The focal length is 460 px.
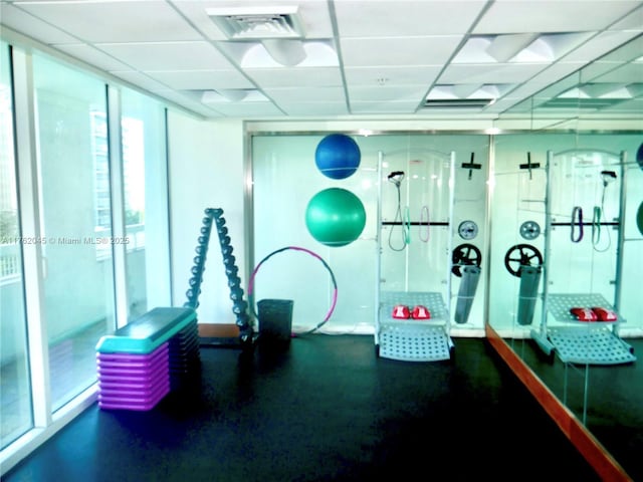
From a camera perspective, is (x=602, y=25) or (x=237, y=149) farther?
(x=237, y=149)

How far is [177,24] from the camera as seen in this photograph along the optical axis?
2457 mm

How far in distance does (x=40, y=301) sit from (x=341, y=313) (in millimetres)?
3420

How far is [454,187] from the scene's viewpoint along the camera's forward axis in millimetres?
5070

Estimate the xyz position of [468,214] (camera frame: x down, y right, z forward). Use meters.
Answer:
(-0.32, 1.76, 5.51)

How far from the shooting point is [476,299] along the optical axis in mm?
5574

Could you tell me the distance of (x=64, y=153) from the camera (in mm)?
3684

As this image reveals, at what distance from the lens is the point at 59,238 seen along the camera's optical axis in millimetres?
3617

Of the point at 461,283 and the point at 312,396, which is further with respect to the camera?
the point at 461,283

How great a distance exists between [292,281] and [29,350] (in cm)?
305

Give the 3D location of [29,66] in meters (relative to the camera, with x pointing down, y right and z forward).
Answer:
(-1.13, -1.90, 2.99)

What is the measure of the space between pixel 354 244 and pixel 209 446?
3.05 metres

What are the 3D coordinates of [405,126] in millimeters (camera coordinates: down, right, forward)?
(-1357, 990, 5430)

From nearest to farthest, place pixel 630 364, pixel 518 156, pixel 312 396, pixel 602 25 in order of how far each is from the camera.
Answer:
pixel 602 25, pixel 630 364, pixel 312 396, pixel 518 156

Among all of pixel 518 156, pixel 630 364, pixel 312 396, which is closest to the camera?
pixel 630 364

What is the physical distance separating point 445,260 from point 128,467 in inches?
156

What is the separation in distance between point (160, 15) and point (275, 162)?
3319 mm

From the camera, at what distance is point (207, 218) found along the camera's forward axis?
498cm

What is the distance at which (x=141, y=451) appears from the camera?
313 cm

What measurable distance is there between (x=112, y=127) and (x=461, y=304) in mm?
4195

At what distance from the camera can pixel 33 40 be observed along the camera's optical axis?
2.71 m

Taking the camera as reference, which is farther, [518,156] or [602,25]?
[518,156]

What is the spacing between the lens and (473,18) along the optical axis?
235cm
